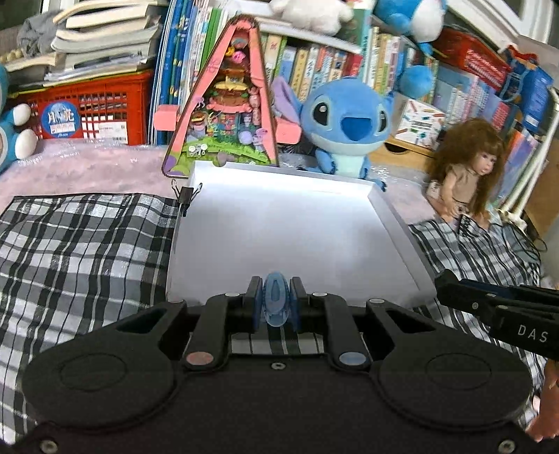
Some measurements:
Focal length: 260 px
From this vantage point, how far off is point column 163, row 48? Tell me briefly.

From where the picture was taken, point column 163, row 48 is about 332 millimeters away.

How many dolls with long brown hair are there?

There is one doll with long brown hair.

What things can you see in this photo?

I can see a shallow white tray, a plaid cloth, a pink triangular toy, blue plush toys, a doll, books, red baskets and a black gripper holding a small pale blue oval object.

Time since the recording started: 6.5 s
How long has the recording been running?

6.5 seconds

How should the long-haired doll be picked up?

Grip it gently around the body and keep the fingers clear of its long hair so it doesn't get tangled.

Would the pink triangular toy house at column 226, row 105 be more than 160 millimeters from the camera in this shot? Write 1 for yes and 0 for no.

1

